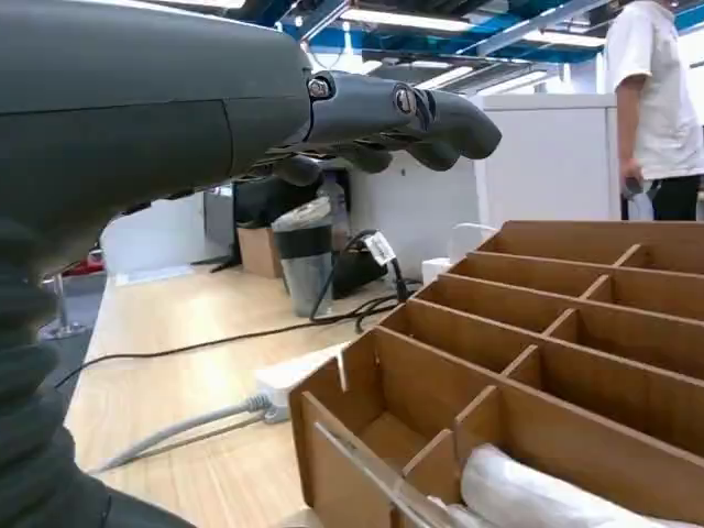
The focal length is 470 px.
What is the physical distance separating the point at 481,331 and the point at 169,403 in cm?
33.0

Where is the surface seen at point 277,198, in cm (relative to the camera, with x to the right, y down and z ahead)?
(-16.7, -14.9, 108.4)

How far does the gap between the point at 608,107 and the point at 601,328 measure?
0.433m

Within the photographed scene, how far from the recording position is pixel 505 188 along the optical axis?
47.3 cm

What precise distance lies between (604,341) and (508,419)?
53 mm

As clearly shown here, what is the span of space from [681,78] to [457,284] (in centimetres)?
174.9

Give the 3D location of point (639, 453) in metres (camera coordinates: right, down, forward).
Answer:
(0.085, 0.056, 0.134)

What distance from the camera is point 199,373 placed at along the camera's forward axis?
0.512m

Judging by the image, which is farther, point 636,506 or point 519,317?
point 519,317

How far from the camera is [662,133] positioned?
1543mm

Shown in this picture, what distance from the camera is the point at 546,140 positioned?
487 millimetres

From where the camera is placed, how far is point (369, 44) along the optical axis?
4.602 metres

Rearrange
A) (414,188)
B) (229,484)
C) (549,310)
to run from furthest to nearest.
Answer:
(414,188) → (229,484) → (549,310)

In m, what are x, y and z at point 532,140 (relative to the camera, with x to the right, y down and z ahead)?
(0.188, -0.129, 0.480)

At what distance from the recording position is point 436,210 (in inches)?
33.36

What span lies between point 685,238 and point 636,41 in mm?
1639

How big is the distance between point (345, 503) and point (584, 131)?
47.0 cm

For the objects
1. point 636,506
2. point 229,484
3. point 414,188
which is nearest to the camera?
point 636,506

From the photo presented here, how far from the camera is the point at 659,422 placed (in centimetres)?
15.0

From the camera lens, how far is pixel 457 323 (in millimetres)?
238

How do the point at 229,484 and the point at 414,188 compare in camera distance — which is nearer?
the point at 229,484

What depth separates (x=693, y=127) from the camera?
155.9 cm
